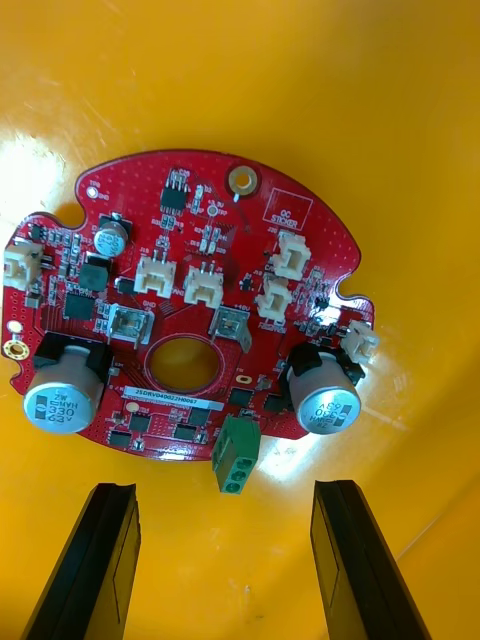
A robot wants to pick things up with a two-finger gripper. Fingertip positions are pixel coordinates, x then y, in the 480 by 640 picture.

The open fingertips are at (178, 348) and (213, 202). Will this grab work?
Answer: Yes

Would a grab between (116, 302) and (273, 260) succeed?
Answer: No

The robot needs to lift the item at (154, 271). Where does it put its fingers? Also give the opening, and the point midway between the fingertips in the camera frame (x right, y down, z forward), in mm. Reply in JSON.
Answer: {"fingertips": [[165, 329], [195, 218]], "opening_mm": 29, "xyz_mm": [-12, -7, 90]}

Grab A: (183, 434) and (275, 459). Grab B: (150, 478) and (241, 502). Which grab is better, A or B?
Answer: A

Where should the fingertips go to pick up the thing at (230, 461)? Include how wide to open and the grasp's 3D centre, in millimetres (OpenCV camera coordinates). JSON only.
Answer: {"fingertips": [[183, 428], [278, 458]], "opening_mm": 32, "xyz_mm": [1, 39, 116]}

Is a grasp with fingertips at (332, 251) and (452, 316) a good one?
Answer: No

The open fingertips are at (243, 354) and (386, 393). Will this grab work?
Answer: Yes

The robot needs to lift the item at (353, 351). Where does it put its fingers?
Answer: [[244, 343], [383, 398]]

